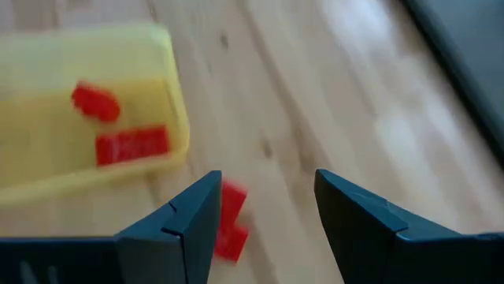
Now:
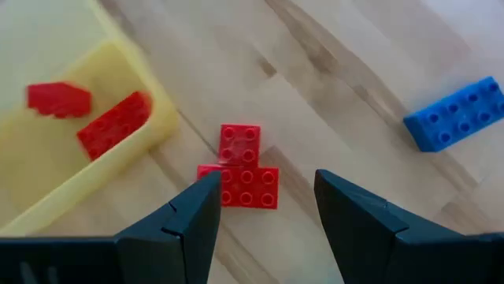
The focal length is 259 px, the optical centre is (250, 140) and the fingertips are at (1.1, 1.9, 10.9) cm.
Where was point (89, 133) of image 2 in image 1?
[108, 141]
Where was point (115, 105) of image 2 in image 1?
[139, 126]
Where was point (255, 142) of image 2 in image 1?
[239, 202]
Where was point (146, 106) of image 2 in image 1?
[168, 139]
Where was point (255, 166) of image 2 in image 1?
[233, 223]
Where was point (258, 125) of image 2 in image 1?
[246, 189]
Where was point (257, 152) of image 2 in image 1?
[238, 212]
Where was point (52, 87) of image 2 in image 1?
[98, 90]
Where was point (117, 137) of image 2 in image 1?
[131, 154]
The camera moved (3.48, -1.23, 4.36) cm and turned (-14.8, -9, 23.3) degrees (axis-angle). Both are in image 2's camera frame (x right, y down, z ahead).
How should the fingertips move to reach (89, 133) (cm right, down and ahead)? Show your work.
Match in image 1: (108, 141)
Lens distortion: small
Corrected for the turn = (108, 141) rotated by (14.8, 9, -23.3) degrees = (154, 122)
Disparity in x = 154 - 89 = 65 px
Pixels from centre = 154 - 250 = -96 px
Depth = (focal length * move right - pixels from centre * move ahead) / disparity = (259 * 3.48 - (-96) * 4.36) / 65 = (901.32 - (-418.56)) / 65 = 1319.88 / 65 = 20.3 cm
Right of the camera ≈ -12.8 cm
Down from the camera ≈ -0.6 cm
From the fingertips = (right, down, depth) - fingertips = (-12.8, -0.6, 20.3) - (1.1, 1.9, 10.9) = (-13.9, -2.5, 9.4) cm
Between the fingers? no
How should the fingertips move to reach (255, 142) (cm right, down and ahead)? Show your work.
Match in image 1: (239, 202)
Lens distortion: small
Corrected for the turn = (239, 202) rotated by (14.8, 9, -23.3) degrees = (290, 127)
Disparity in x = 290 - 255 = 35 px
Pixels from centre = 290 - 250 = 40 px
Depth = (focal length * move right - pixels from centre * move ahead) / disparity = (259 * 3.48 - 40 * 4.36) / 35 = (901.32 - 174.4) / 35 = 726.92 / 35 = 20.8 cm
Right of the camera = (x - centre x) * depth / focal length = (255 - 250) * 20.8 / 259 = 0.4 cm
Down from the camera = (y - centre y) * depth / focal length = (142 - 140) * 20.8 / 259 = 0.2 cm
From the fingertips = (right, down, depth) - fingertips = (0.4, 0.2, 20.8) - (1.1, 1.9, 10.9) = (-0.7, -1.7, 9.9) cm
Between the fingers? no
